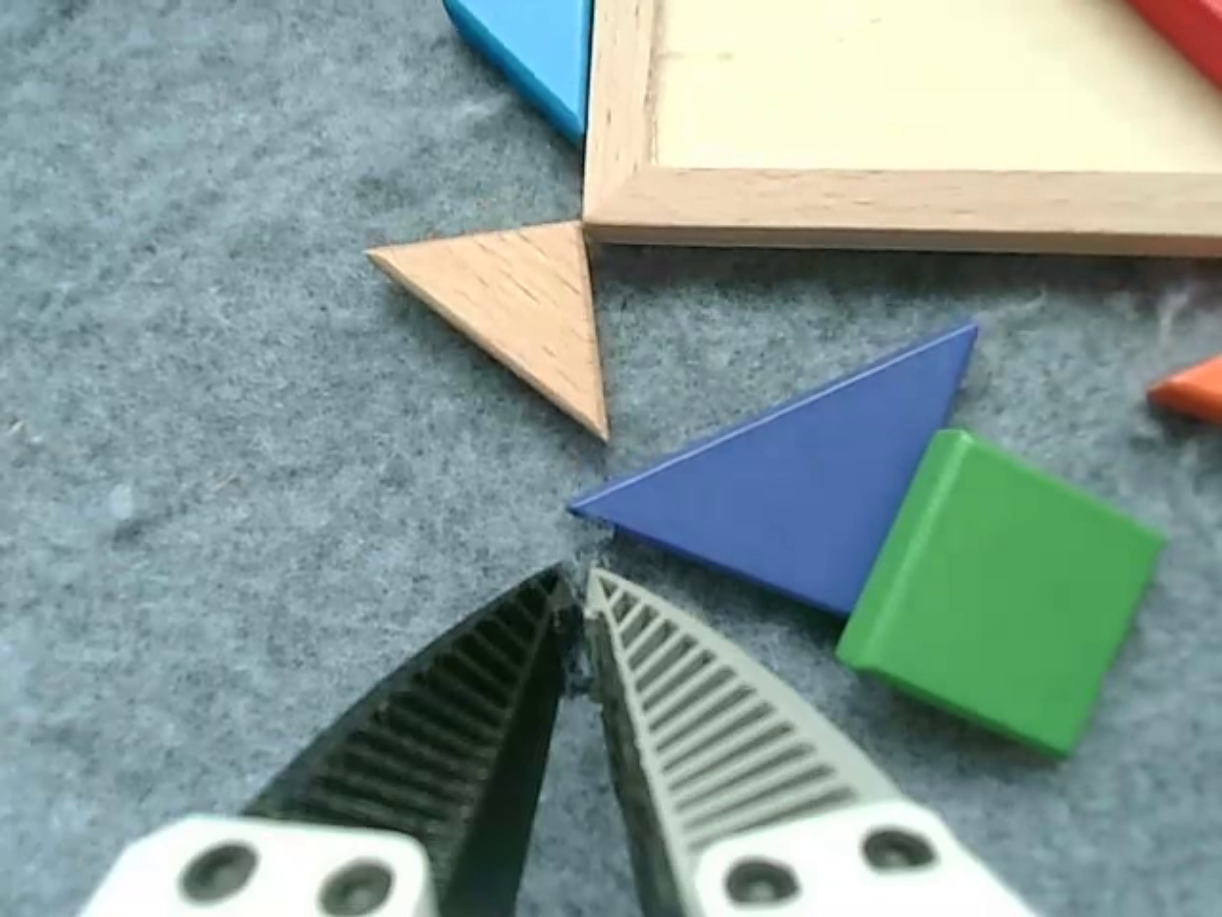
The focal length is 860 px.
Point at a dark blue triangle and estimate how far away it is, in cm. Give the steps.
Pixel: (802, 478)
Edges: (770, 411), (854, 599)
Span in the image = √((854 − 770)² + (599 − 411)²) = 206 px
Actual span ≈ 3.0 cm
Distance = focal length × actual span ÷ span in the image = 860 × 3.0 ÷ 206 = 12.5 cm
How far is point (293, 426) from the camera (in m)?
0.143
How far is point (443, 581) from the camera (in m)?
0.139
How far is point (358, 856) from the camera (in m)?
0.071
